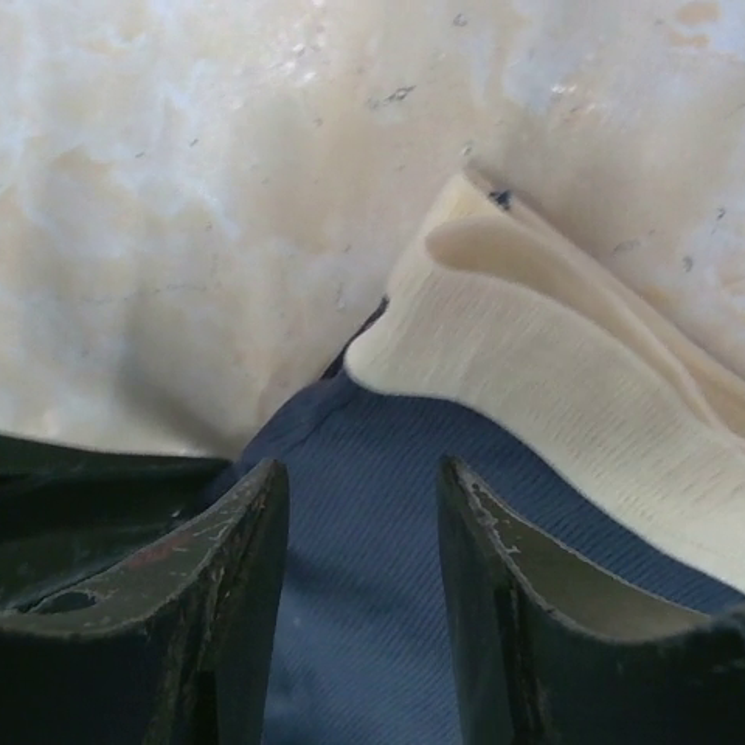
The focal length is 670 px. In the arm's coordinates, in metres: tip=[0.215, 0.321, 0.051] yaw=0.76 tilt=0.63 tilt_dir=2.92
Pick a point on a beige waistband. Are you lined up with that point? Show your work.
Beige waistband: pixel (514, 332)
Spot straight below the gripper: (405, 421)
Error right in the image ≈ 0.030 m
Error up in the image ≈ 0.033 m
Image right, in the arm's axes = (cos(yaw), sin(yaw)) = (cos(0.76), sin(0.76)) = (0.725, 0.689)
Image up, in the arm's axes = (-sin(yaw), cos(yaw)) = (-0.689, 0.725)
Move = error right * image right + error up * image up = 0.030 * (0.725, 0.689) + 0.033 * (-0.689, 0.725) = (-0.001, 0.045) m
New position = tip + move = (0.215, 0.321) + (-0.001, 0.045) = (0.214, 0.366) m
Length of the move = sqrt((-0.001)^2 + 0.045^2) = 0.045 m
Lined up (within 0.02 m)? 0.045 >= 0.02, so no
